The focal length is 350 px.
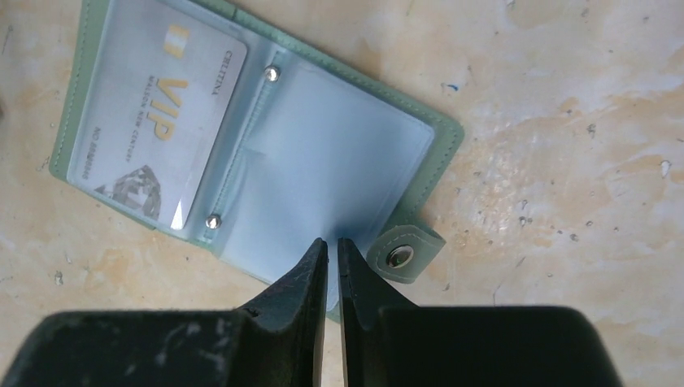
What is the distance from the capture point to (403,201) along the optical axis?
0.482 feet

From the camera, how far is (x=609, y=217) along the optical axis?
13.6 cm

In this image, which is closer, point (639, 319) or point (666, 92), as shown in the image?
point (666, 92)

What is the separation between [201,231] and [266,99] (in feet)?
0.23

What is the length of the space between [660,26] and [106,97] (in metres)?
0.21

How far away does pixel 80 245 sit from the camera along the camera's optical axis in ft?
0.61

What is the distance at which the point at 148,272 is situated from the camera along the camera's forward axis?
0.595 feet

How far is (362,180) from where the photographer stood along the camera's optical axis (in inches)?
5.71

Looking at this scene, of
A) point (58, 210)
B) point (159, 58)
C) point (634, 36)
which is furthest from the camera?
point (58, 210)

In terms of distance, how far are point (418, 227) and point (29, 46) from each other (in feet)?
0.64

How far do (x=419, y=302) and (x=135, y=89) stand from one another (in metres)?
0.15

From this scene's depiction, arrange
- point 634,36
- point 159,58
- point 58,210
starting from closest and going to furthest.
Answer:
point 634,36
point 159,58
point 58,210

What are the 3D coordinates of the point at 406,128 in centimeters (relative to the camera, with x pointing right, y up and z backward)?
(2.5, 2.5, -13.9)

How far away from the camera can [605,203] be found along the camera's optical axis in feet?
0.44

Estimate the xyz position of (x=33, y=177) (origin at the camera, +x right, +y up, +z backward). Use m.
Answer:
(-0.158, 0.008, -0.179)

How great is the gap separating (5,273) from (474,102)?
26.4 cm

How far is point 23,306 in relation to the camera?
7.97 inches

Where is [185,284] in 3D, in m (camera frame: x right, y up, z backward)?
(-0.080, -0.046, -0.179)

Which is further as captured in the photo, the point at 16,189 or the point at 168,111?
the point at 16,189

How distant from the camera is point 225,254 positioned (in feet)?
0.55

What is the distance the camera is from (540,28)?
0.12 m

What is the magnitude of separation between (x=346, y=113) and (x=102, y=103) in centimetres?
10.8

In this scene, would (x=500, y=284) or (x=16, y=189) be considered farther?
(x=16, y=189)
